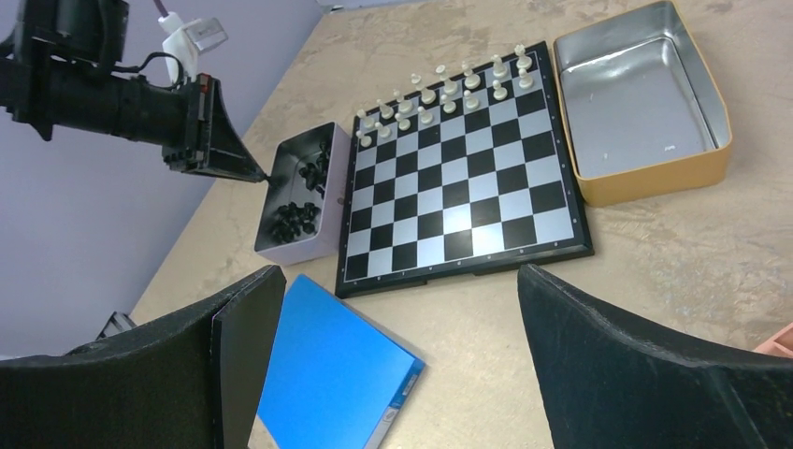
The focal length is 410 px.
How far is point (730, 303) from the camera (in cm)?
30.1
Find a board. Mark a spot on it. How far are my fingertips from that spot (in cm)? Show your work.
Where the fingertips would meet: pixel (399, 272), depth ≈ 15.0 cm
Board: pixel (464, 203), depth ≈ 44.0 cm
Forward = object depth - fingertip depth = 44.0 - 15.0 = 29.0 cm
Right of the fingertips ≈ 6.7 cm
Down from the fingertips ≈ -4.5 cm
Distance = √(forward² + right² + down²) = √(29.0² + 6.7² + (-4.5)²) = 30.1 cm
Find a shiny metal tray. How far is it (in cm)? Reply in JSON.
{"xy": [642, 105], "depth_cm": 40.3}
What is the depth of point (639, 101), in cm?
40.7
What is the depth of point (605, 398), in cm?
8.6
